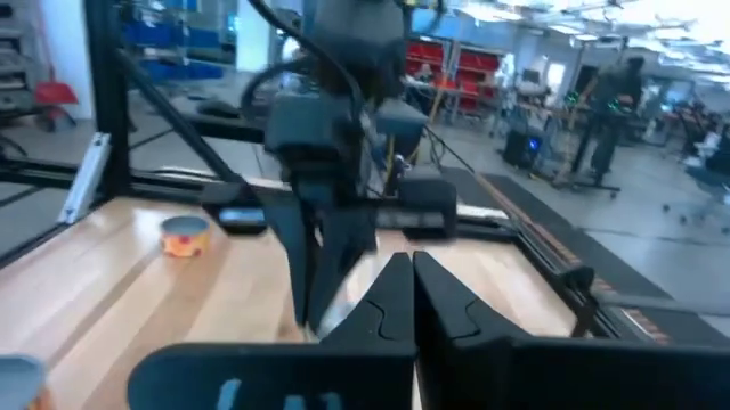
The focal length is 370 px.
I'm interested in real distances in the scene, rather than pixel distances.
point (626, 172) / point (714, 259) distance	1.4 m.
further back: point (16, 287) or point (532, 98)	Point (532, 98).
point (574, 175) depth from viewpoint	4.3 m.
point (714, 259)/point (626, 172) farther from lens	Point (626, 172).
